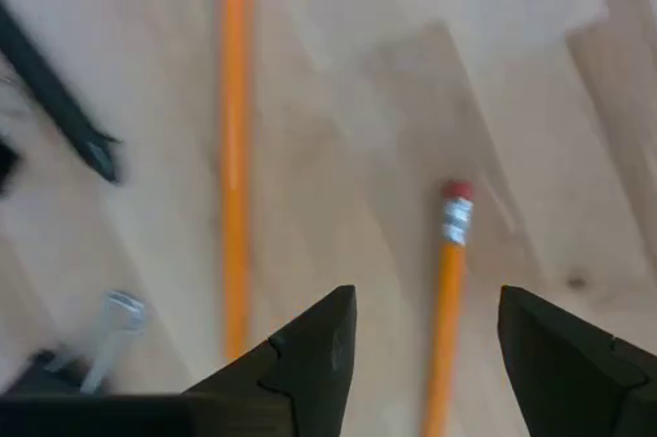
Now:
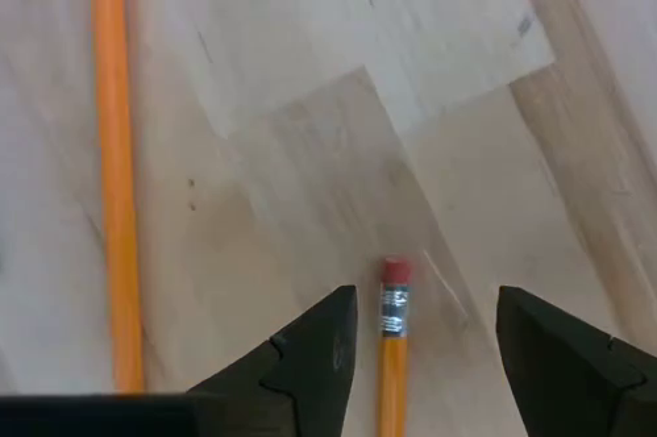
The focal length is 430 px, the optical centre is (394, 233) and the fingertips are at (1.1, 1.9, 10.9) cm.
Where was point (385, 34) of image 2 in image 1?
out of view
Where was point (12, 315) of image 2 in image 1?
[139, 221]
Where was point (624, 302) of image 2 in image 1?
[650, 227]
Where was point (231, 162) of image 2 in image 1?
[325, 96]
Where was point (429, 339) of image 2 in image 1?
[483, 249]
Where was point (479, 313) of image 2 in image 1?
[526, 230]
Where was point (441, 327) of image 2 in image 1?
[494, 237]
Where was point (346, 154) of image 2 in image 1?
[424, 92]
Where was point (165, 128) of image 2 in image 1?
[272, 63]
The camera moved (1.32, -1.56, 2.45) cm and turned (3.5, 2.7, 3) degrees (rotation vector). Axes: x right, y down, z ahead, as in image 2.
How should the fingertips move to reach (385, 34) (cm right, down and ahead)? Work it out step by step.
In image 1: out of view, so can't triangulate
Depth: about 10.8 cm
Right of the camera = (x - centre x) * depth / focal length = (385 - 394) * 10.8 / 430 = -0.2 cm
Down from the camera = (y - centre y) * depth / focal length = (34 - 233) * 10.8 / 430 = -5.0 cm
From the fingertips = (right, down, depth) - fingertips = (-0.2, -5.0, 10.8) - (1.1, 1.9, 10.9) = (-1.3, -6.9, -0.1) cm
Would closing now pinch that exact spot? no
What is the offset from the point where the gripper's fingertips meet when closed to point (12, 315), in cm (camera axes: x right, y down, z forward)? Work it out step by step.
In image 1: (139, 221)
Lens distortion: small
Corrected for the turn = (139, 221) rotated by (-3.5, -2.7, -3) degrees = (111, 262)
Shift in x = 111 - 12 = 99 px
Pixels from centre = 111 - 394 = -283 px
Depth = (focal length * move right - pixels from centre * move ahead) / shift = (430 * 1.32 - (-283) * 2.45) / 99 = (567.6 - (-693.35)) / 99 = 1260.95 / 99 = 12.7 cm
Right of the camera = (x - centre x) * depth / focal length = (12 - 394) * 12.7 / 430 = -11.3 cm
Down from the camera = (y - centre y) * depth / focal length = (315 - 233) * 12.7 / 430 = 2.4 cm
From the fingertips = (right, down, depth) - fingertips = (-11.3, 2.4, 12.7) - (1.1, 1.9, 10.9) = (-12.4, 0.5, 1.8) cm
Would closing now pinch that exact spot? no
